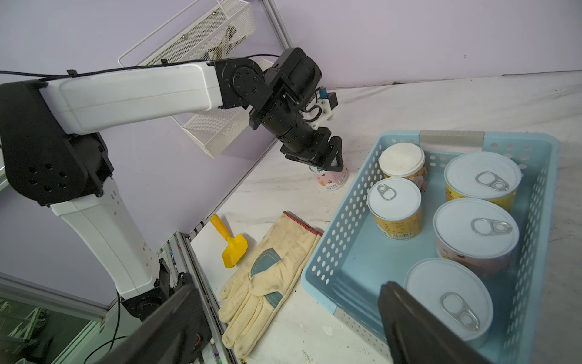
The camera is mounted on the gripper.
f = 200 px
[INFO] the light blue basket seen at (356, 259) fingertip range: 29 centimetres.
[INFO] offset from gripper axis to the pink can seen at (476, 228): Right: 22 centimetres; down: 7 centimetres.
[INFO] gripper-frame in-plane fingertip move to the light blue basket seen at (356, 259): Right: 12 centimetres; down: 18 centimetres.
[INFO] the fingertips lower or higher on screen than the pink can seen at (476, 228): Lower.
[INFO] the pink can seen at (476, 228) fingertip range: 26 centimetres.
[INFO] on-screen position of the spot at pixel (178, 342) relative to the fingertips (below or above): Below.
